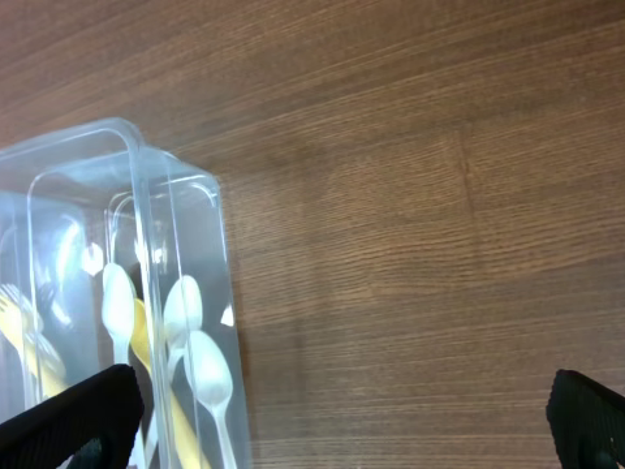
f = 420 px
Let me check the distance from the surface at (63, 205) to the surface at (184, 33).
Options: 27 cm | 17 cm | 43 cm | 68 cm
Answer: 17 cm
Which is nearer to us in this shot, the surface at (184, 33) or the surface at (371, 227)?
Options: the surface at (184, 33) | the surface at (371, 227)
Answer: the surface at (371, 227)
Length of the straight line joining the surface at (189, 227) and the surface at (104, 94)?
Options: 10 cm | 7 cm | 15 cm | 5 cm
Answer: 15 cm
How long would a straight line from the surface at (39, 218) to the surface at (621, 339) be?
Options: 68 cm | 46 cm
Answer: 46 cm
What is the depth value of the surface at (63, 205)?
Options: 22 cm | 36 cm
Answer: 36 cm
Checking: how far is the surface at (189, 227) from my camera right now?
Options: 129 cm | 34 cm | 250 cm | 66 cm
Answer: 34 cm
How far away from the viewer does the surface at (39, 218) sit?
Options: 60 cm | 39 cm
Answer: 39 cm
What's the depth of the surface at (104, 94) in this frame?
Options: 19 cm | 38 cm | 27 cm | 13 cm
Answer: 38 cm
